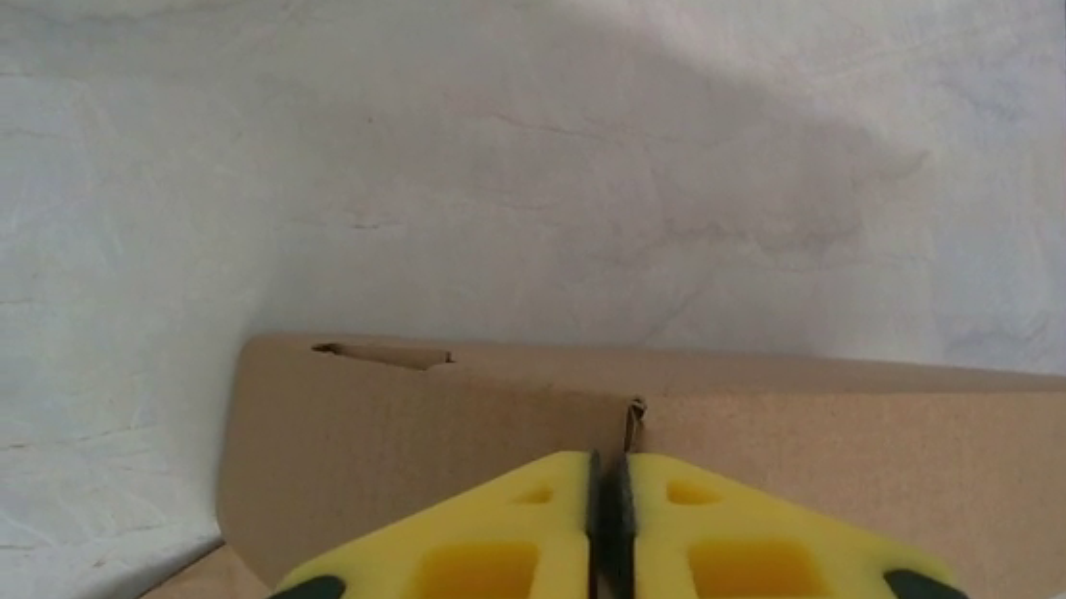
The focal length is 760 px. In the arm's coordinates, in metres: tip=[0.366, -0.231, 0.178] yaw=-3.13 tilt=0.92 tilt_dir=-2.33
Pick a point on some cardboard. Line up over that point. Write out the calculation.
Cardboard: at (1040, 484)
Spot straight below the gripper: (420, 450)
Offset right in the image: about 0.130 m
Offset up in the image: about -0.018 m
Image right, in the arm's axes = (cos(yaw), sin(yaw)) = (cos(-3.13), sin(-3.13)) = (-1.000, -0.012)
Image up, in the arm's axes = (-sin(yaw), cos(yaw)) = (0.012, -1.000)
Move = offset right * image right + offset up * image up = 0.130 * (-1.000, -0.012) + (-0.018) * (0.012, -1.000) = (-0.130, 0.016) m
Target = tip + move = (0.366, -0.231) + (-0.130, 0.016) = (0.236, -0.215) m
Distance to move = sqrt((-0.130)^2 + 0.016^2) = 0.131 m
Already lined up (within 0.02 m)? 0.131 >= 0.02, so no
